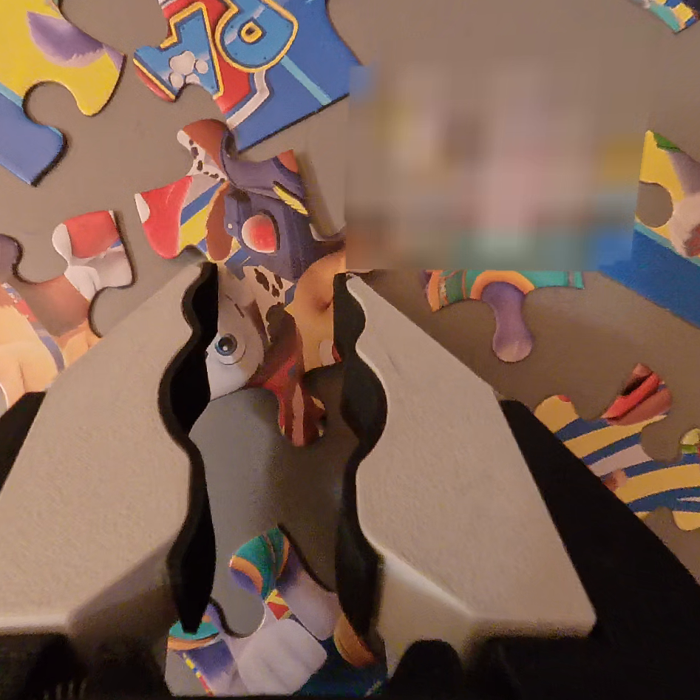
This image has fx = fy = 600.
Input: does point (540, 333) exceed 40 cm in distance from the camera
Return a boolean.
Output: False
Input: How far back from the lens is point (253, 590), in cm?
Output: Around 16.1 cm
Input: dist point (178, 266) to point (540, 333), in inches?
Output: Around 4.1 in
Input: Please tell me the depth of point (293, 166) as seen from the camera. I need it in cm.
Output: Around 16.1 cm
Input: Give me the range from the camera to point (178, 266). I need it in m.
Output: Around 0.159 m
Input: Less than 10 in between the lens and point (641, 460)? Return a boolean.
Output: True
